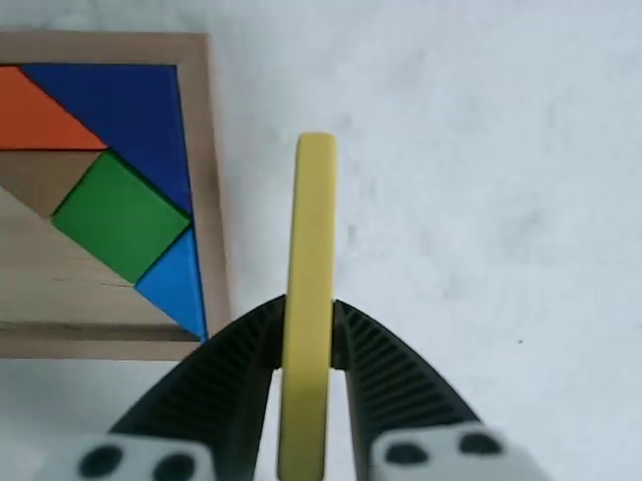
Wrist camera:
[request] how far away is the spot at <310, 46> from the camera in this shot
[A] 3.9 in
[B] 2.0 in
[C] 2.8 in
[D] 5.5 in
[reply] [D] 5.5 in
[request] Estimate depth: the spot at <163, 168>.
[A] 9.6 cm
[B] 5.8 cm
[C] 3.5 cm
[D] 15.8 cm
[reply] [D] 15.8 cm
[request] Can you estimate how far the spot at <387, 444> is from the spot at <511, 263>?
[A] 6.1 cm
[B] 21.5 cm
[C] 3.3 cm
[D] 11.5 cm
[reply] [D] 11.5 cm
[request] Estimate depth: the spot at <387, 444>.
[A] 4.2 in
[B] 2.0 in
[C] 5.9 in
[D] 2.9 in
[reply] [D] 2.9 in
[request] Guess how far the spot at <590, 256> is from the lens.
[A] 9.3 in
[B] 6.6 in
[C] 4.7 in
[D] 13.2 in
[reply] [B] 6.6 in
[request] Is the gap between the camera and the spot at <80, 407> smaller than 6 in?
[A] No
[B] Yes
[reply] [A] No
